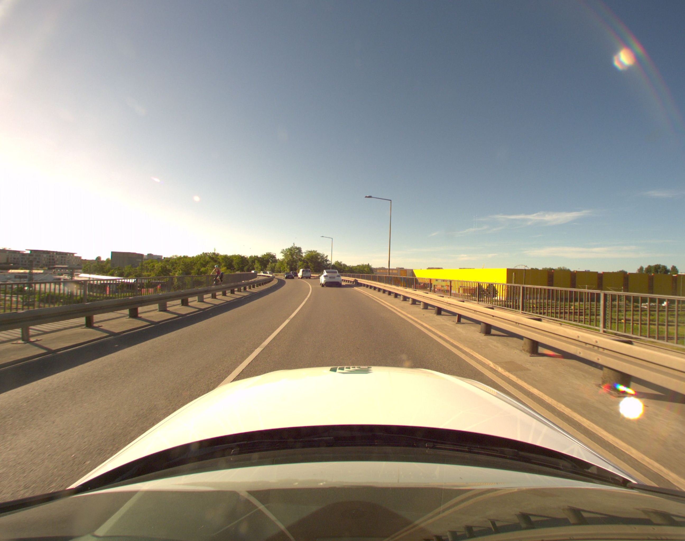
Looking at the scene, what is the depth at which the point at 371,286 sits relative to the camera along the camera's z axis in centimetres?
2027

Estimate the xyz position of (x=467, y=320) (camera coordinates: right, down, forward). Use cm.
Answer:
(337, 144, 719)

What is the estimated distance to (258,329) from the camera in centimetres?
665

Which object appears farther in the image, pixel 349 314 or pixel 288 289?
pixel 288 289

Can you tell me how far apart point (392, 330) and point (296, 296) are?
32.6ft

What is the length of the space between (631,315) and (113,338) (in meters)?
11.3

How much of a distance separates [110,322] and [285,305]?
5868mm

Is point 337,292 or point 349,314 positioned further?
point 337,292

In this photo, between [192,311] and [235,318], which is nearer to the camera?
[235,318]

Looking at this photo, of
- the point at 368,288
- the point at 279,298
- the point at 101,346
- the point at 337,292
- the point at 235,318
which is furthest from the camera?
the point at 368,288

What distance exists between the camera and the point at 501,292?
9311 mm

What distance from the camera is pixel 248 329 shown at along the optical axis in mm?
6781

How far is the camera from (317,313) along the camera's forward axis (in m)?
9.13

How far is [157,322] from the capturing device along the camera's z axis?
7.67 meters

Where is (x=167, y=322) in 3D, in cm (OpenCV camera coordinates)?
(-536, 159, 764)

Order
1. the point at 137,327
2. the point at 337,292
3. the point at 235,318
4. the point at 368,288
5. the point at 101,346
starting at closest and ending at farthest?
the point at 101,346 < the point at 137,327 < the point at 235,318 < the point at 337,292 < the point at 368,288

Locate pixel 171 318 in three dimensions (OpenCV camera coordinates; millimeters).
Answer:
(-5750, 1593, 8371)

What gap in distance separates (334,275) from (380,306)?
499 inches

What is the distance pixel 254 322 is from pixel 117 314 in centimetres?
465

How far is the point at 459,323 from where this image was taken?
6736 millimetres

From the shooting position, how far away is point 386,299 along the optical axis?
1293 cm

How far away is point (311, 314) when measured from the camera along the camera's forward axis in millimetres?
8987

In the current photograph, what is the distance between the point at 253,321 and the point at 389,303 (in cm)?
597
